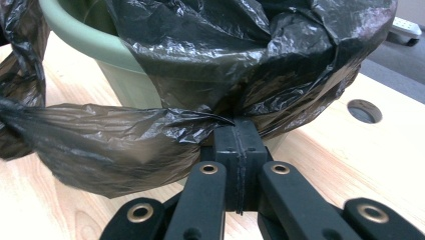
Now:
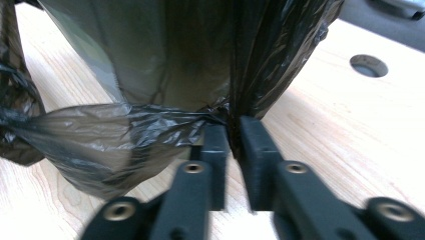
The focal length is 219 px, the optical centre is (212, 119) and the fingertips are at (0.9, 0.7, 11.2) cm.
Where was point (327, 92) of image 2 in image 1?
[326, 137]
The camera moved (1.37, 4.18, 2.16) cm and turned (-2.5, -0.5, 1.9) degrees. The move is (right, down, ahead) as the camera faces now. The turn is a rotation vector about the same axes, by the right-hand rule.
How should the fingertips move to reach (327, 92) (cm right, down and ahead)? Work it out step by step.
In image 1: (326, 137)
Lens distortion: small
Without the rotation = (326, 137) rotated by (2.5, 0.5, -1.9) degrees = (329, 124)
Parallax in y = 124 - 92 = 32 px
Pixels from centre = 124 - 119 = 5 px
Depth = (focal length * move down - pixels from centre * move ahead) / parallax = (219 * 4.18 - 5 * 2.16) / 32 = (915.42 - 10.8) / 32 = 904.62 / 32 = 28.3 cm
Right of the camera ~ 15.1 cm
Down from the camera ~ -3.6 cm
Offset = (right, down, depth) - fingertips = (15.1, -3.6, 28.3) - (0.9, 0.7, 11.2) = (14.2, -4.3, 17.1) cm
Between the fingers? no
